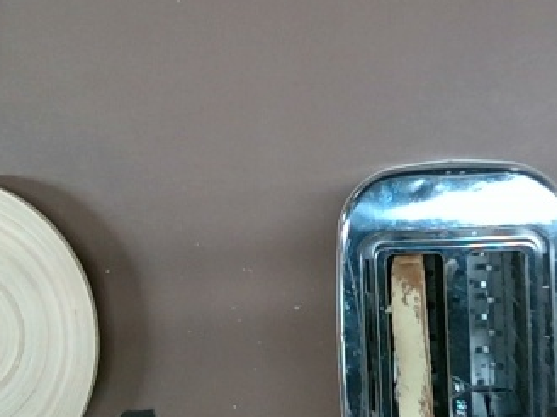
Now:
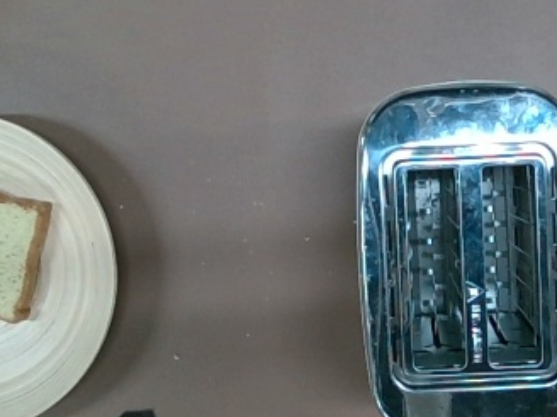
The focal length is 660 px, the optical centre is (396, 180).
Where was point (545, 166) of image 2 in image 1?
[537, 253]
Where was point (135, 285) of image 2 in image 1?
[120, 352]
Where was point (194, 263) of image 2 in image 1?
[181, 331]
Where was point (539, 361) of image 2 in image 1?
out of view
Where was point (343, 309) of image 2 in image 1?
[334, 381]
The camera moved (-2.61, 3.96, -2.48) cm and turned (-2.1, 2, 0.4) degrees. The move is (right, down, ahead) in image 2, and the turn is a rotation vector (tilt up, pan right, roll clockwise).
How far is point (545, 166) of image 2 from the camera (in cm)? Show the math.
Same point in image 1: (537, 253)
Lens distortion: small
With the camera's turn undone = (537, 253) rotated by (2.1, -2, -0.4) degrees = (513, 227)
Disparity in y = 227 − 166 = 61 px
Pixels from centre = 227 − 180 = 47 px
Depth = (focal length × move down − pixels from centre × move ahead) / disparity = (660 × 3.96 − 47 × (-2.48)) / 61 = (2613.6 − (-116.56)) / 61 = 2730.16 / 61 = 44.8 cm
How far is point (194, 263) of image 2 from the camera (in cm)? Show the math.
Same point in image 1: (181, 331)
Lens distortion: small
With the camera's turn undone = (181, 331) rotated by (2.1, -2, -0.4) degrees = (158, 309)
Disparity in y = 309 − 263 = 46 px
Pixels from centre = 309 − 180 = 129 px
Depth = (focal length × move down − pixels from centre × move ahead) / disparity = (660 × 3.96 − 129 × (-2.48)) / 46 = (2613.6 − (-319.92)) / 46 = 2933.52 / 46 = 63.8 cm
